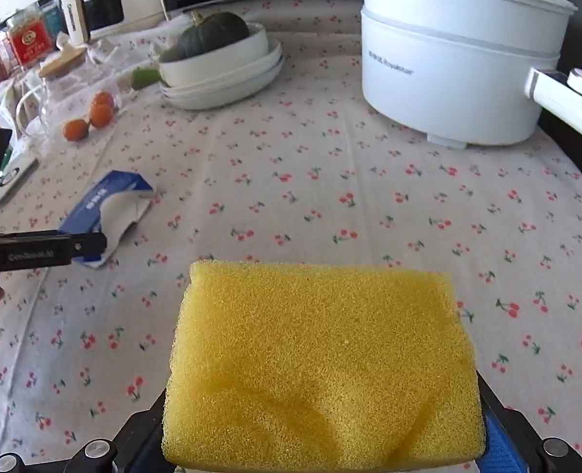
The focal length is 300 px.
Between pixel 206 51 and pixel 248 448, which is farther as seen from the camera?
pixel 206 51

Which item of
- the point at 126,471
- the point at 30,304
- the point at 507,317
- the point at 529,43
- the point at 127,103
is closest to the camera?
the point at 126,471

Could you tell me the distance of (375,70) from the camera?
329 mm

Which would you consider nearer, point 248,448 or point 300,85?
point 248,448

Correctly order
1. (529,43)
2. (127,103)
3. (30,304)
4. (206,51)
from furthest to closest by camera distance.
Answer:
(127,103) → (206,51) → (30,304) → (529,43)

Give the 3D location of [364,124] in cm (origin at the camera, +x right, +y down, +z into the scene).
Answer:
(7.8, -12.4, 36.0)

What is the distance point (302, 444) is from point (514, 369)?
16.5cm

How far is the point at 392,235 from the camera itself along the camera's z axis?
0.816ft

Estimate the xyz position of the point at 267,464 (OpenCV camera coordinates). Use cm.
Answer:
(-0.7, 5.2, 6.8)

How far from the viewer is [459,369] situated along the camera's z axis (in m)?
0.079

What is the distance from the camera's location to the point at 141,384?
0.197m

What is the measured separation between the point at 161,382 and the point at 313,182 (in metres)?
0.200

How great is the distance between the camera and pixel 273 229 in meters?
0.265

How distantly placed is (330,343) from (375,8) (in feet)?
1.087

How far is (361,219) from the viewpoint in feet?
0.862

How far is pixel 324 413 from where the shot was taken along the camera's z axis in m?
0.074

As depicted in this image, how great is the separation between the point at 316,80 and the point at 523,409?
0.453 meters

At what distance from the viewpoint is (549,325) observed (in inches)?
7.09

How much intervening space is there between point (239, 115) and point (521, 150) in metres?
0.330

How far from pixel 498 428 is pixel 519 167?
1.046 ft

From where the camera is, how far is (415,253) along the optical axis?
235 millimetres

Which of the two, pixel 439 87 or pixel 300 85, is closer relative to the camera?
pixel 439 87

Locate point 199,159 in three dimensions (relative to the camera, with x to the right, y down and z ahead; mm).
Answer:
(-97, -82, 353)
